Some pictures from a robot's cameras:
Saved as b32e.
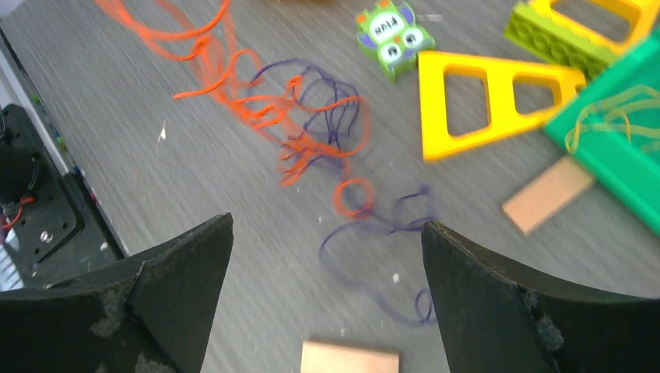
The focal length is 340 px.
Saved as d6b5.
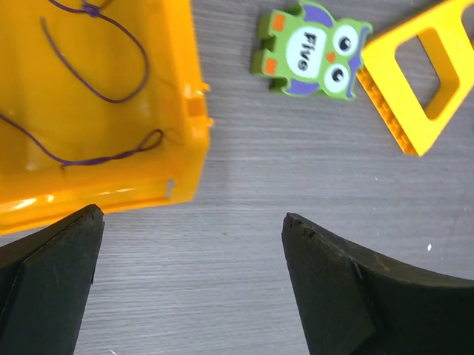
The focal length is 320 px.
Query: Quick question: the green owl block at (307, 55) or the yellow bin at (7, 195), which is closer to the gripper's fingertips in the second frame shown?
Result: the yellow bin
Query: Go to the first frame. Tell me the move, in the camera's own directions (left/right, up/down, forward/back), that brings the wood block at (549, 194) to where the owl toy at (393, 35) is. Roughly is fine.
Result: left 0.11 meters / up 0.14 meters / forward 0.05 meters
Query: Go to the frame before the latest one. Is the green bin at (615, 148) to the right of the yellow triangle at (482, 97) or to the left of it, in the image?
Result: right
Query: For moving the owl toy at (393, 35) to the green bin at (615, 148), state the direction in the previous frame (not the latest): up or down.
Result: down
